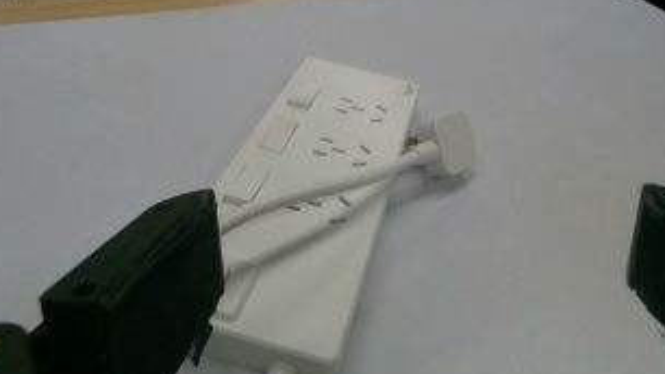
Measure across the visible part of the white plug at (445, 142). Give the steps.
True span ≈ 3.5 cm
Endpoints: (437, 118), (457, 173)
Apparent span = √((457 − 437)² + (173 − 118)²) = 59 px
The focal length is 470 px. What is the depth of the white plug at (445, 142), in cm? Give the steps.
Depth = focal length × true span ÷ apparent span = 470 × 3.5 ÷ 59 = 27.9 cm
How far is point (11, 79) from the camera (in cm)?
31.2
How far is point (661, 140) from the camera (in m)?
0.38
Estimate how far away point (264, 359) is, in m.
0.19
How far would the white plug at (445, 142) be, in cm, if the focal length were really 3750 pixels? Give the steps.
Depth = focal length × true span ÷ apparent span = 3750 × 3.5 ÷ 59 = 222.5 cm
